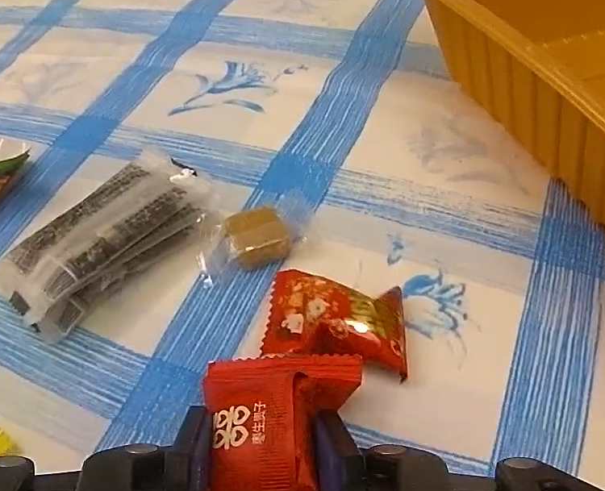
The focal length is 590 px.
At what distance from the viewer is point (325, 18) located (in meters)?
0.35

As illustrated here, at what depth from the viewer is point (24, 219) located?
9.84 inches

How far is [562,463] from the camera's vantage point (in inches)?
6.48

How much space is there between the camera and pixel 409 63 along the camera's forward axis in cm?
31.2

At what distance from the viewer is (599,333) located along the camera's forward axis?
19.5 cm

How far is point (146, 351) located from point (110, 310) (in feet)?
0.08

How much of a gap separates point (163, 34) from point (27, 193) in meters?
0.14

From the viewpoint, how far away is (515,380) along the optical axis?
0.609 ft

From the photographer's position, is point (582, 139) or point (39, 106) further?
point (39, 106)

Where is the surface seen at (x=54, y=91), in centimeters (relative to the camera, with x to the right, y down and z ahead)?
(-14.1, -9.0, 32.0)

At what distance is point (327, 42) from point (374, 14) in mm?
45

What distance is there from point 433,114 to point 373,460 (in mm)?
215

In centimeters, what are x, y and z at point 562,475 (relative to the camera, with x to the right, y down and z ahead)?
(4.1, 3.5, 8.3)

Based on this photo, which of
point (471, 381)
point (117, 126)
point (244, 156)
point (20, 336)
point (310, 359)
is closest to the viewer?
point (310, 359)

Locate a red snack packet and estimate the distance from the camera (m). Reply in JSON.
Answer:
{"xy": [268, 438], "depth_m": 0.129}

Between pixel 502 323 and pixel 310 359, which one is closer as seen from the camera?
pixel 310 359

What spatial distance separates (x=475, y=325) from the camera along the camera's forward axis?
0.20m

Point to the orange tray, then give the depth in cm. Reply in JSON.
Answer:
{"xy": [506, 43], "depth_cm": 19.9}

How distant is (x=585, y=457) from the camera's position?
16.5cm
